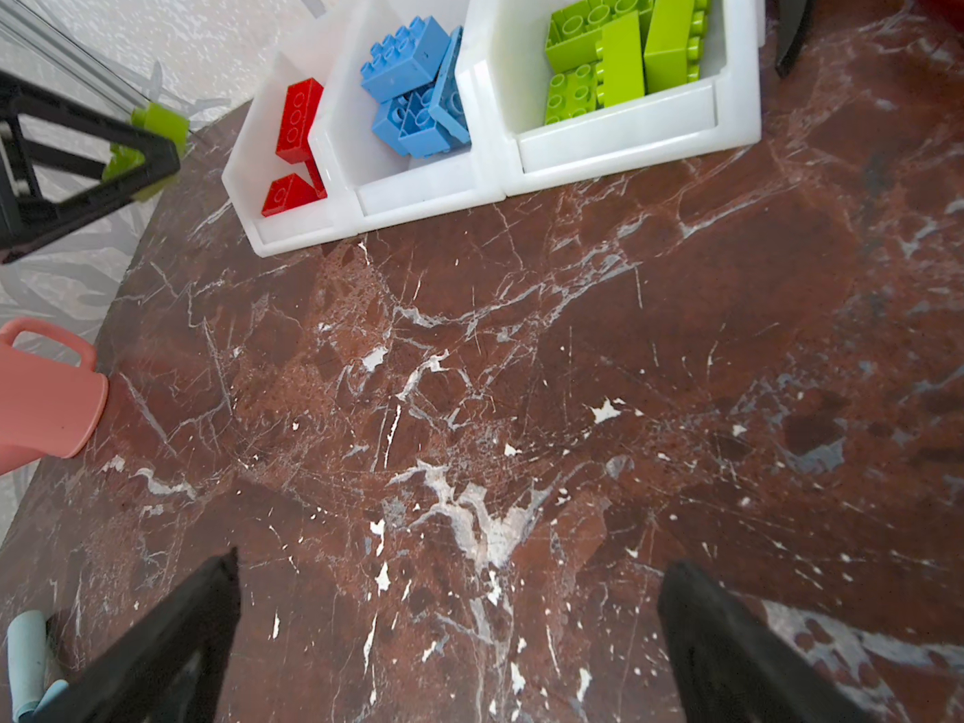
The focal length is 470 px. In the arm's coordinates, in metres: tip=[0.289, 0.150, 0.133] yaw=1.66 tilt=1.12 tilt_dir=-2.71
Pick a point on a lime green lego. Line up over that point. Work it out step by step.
Lime green lego: pixel (571, 95)
Going straight down, the gripper lands at: (617, 593)
Gap right in the image ≈ 0.028 m, after correcting for the viewing angle (in raw pixels, the point is left of the landing spot)
Gap up in the image ≈ 0.245 m
Image right, in the arm's axes = (cos(yaw), sin(yaw)) = (cos(1.66), sin(1.66)) = (-0.089, 0.996)
Image up, in the arm's axes = (-sin(yaw), cos(yaw)) = (-0.996, -0.089)
Move = gap right × image right + gap up × image up = 0.028 × (-0.089, 0.996) + 0.245 × (-0.996, -0.089) = (-0.247, 0.006) m
Target = tip + move = (0.289, 0.150) + (-0.247, 0.006) = (0.042, 0.156) m
Length of the move = √((-0.247)² + 0.006²) = 0.247 m
Lined up already (within 0.02 m)? 0.247 ≥ 0.02, so no
